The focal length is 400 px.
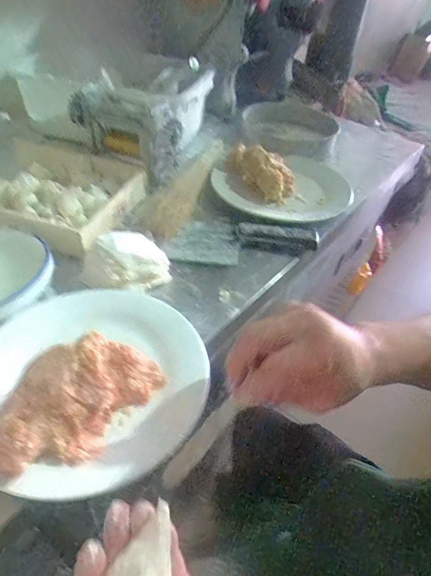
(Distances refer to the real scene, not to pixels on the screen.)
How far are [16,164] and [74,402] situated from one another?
0.546m

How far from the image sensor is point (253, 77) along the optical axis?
101.9cm

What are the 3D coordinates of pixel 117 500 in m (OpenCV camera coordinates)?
(-0.073, 0.157, 0.293)

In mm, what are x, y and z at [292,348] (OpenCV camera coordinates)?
(58, 45, 299)

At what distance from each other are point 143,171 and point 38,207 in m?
0.168

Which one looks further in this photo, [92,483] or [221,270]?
[221,270]

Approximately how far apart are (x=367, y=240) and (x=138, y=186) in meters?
0.830

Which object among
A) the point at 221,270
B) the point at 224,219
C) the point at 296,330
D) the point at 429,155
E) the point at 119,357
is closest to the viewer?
the point at 296,330

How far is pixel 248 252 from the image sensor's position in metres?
0.559

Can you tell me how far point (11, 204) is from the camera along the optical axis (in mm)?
597

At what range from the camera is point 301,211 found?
66.1 cm

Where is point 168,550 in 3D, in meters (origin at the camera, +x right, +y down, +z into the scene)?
(-0.033, 0.182, 0.275)

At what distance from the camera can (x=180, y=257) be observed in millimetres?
548

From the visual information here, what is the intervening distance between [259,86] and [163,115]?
0.525 m

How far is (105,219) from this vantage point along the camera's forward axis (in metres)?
0.533

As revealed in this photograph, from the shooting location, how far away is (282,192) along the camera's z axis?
2.172 ft

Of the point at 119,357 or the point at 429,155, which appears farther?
the point at 429,155

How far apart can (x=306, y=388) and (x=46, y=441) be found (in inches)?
8.18

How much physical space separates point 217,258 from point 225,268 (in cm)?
2.0

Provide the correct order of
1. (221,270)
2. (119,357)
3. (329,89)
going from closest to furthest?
(119,357)
(221,270)
(329,89)

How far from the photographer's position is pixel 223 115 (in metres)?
0.891

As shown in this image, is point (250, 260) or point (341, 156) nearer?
point (250, 260)

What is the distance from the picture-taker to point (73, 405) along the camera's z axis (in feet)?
1.089
